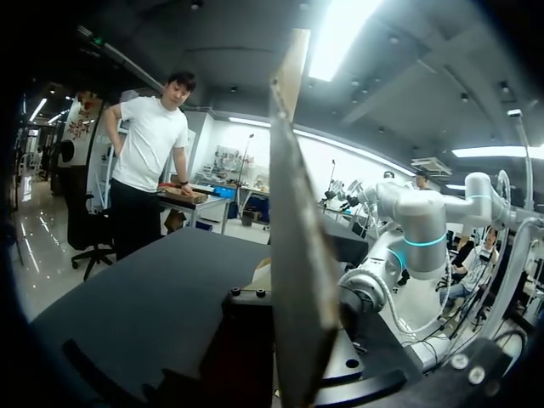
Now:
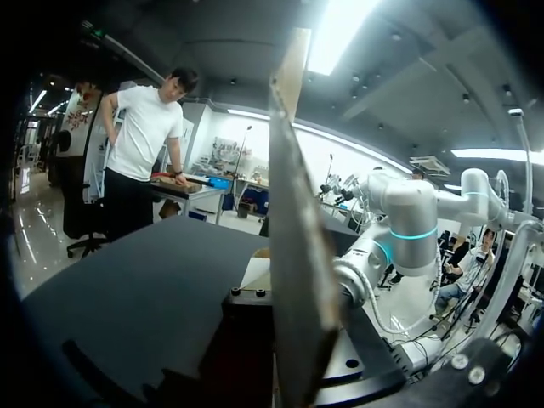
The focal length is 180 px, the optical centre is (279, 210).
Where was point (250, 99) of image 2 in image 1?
[251, 107]
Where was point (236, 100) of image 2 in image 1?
[237, 108]
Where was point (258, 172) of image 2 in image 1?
[261, 179]
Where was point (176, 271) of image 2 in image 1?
[195, 286]
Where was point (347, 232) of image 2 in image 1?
[354, 238]
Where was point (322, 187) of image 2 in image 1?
[326, 194]
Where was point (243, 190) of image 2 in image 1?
[247, 198]
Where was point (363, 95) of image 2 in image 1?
[363, 100]
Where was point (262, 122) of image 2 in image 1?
[263, 130]
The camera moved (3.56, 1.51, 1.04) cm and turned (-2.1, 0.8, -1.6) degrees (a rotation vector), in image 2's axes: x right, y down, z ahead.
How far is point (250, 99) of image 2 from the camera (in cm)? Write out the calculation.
In image 1: (251, 107)
Lens distortion: too large to triangulate
Depth ≈ 393.5 cm
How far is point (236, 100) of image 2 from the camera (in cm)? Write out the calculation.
In image 1: (237, 108)
Lens distortion: too large to triangulate
Depth ≈ 391.4 cm
